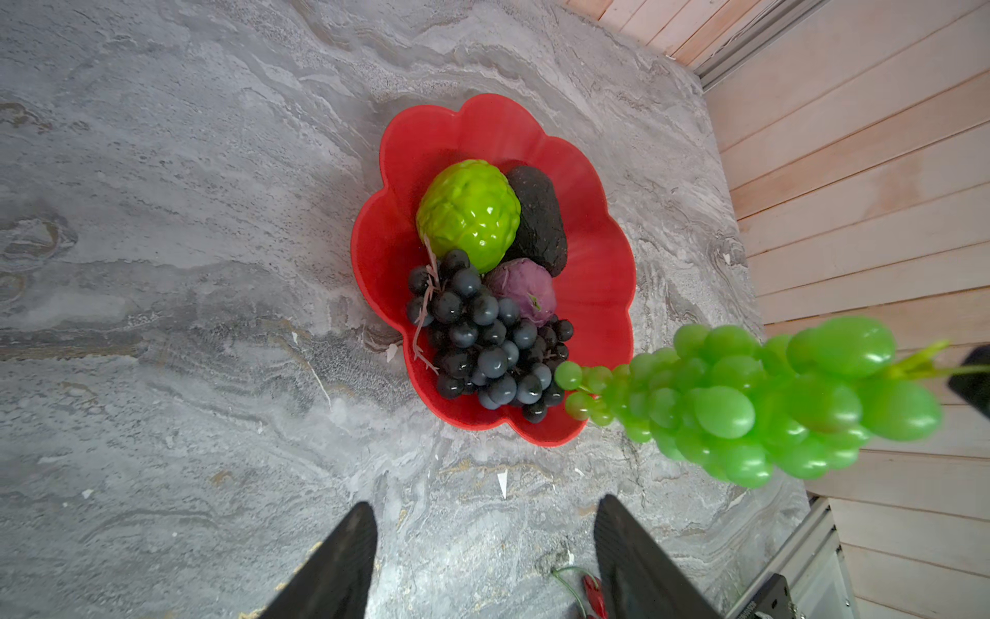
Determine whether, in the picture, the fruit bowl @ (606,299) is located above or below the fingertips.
Above

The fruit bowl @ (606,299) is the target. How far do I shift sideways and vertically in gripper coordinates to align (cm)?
Right: 11.8 centimeters; down: 4.3 centimeters

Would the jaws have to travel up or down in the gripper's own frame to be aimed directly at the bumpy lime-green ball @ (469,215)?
Up

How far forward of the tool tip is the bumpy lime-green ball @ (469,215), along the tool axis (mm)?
Around 166 millimeters

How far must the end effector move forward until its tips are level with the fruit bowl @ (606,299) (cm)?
Around 23.7 centimeters

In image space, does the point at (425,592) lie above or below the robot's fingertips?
Below

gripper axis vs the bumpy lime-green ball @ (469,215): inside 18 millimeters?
No

